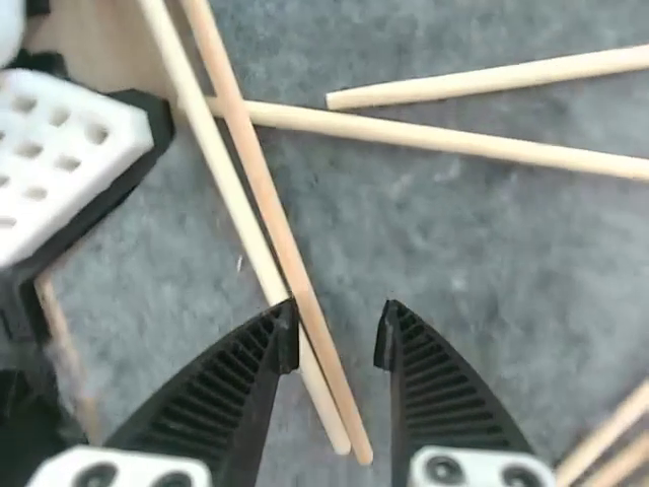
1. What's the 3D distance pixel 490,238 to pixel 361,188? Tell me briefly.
Taking depth into account, pixel 490,238 and pixel 361,188 are 0.040 metres apart.
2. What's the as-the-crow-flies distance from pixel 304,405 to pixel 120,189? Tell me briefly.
As the crow flies, pixel 304,405 to pixel 120,189 is 0.082 metres.
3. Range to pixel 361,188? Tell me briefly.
In this image, the depth of pixel 361,188 is roughly 0.125 metres.
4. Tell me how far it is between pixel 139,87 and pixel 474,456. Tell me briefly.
Pixel 139,87 and pixel 474,456 sit about 0.114 metres from each other.
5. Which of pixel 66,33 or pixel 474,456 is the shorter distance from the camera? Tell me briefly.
Comparing how far pixel 66,33 and pixel 474,456 are from the camera, the nearer is pixel 474,456.
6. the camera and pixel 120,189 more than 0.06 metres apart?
Yep.
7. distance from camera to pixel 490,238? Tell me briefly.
From where the picture was taken, pixel 490,238 is about 0.130 metres away.
